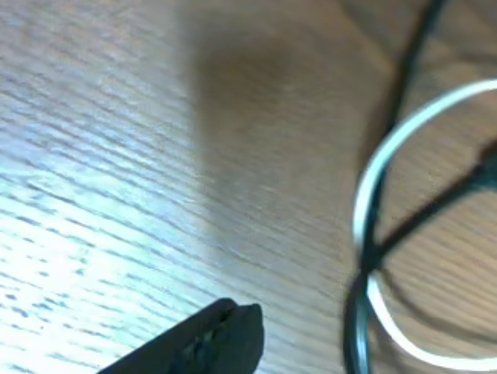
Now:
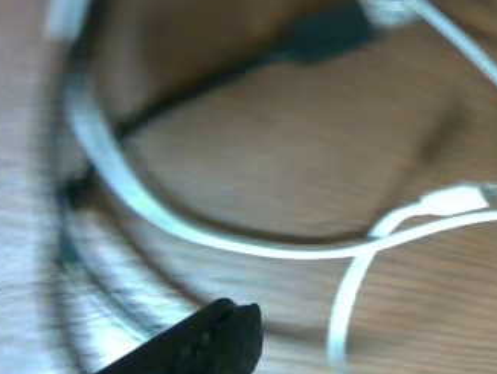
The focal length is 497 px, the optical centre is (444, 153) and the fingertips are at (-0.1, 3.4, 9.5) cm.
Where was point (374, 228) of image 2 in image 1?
out of view
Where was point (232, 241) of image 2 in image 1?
[425, 351]
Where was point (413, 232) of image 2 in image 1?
out of view
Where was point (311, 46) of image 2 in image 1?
out of view
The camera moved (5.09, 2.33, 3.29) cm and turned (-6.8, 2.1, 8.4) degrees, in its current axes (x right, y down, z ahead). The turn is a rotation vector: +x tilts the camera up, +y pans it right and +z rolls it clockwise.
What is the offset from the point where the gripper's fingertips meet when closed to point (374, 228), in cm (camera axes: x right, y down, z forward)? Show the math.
Match in image 1: out of view, so can't triangulate
Estimated depth: about 18.0 cm
Right of the camera = (x - centre x) * depth / focal length = (374 - 444) * 18.0 / 497 = -2.5 cm
Down from the camera = (y - centre y) * depth / focal length = (228 - 153) * 18.0 / 497 = 2.7 cm
Offset = (right, down, depth) - fingertips = (-2.5, 2.7, 18.0) - (-0.1, 3.4, 9.5) = (-2.4, -0.7, 8.5) cm
If I closed now, would that point be between the fingertips? no
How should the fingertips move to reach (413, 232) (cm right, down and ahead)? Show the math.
Match in image 1: out of view, so can't triangulate
Estimated depth: about 18.7 cm
Right of the camera = (x - centre x) * depth / focal length = (413 - 444) * 18.7 / 497 = -1.2 cm
Down from the camera = (y - centre y) * depth / focal length = (232 - 153) * 18.7 / 497 = 3.0 cm
Offset = (right, down, depth) - fingertips = (-1.2, 3.0, 18.7) - (-0.1, 3.4, 9.5) = (-1.1, -0.4, 9.2) cm
If I closed now, would that point be between the fingertips? no
